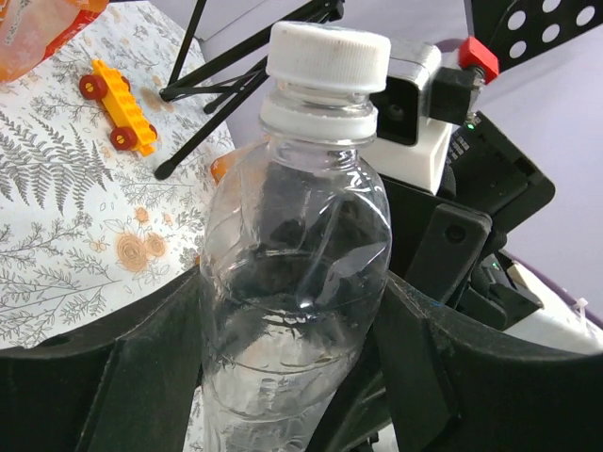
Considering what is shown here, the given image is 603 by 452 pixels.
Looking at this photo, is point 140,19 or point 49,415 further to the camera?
point 140,19

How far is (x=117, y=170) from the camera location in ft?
1.389

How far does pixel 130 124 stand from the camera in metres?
0.434

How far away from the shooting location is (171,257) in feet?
1.492

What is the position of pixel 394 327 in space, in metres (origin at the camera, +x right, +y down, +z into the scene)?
(0.031, 0.030, 0.113)

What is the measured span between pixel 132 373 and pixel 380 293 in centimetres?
8.0

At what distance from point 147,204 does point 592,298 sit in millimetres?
707

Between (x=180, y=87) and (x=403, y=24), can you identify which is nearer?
(x=180, y=87)

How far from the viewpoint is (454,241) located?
149mm

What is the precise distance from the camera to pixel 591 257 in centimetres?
60.5

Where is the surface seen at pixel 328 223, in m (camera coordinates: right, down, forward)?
(0.009, -0.002, 0.103)

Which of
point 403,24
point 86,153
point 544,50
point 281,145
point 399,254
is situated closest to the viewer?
point 281,145

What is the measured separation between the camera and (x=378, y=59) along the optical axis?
0.292ft

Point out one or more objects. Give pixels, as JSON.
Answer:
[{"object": "clear bottle", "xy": [291, 282]}]

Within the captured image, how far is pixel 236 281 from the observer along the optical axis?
0.105 metres

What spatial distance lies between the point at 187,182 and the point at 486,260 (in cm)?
42.6

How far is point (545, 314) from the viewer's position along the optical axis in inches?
10.82

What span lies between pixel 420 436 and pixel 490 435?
3.1 cm
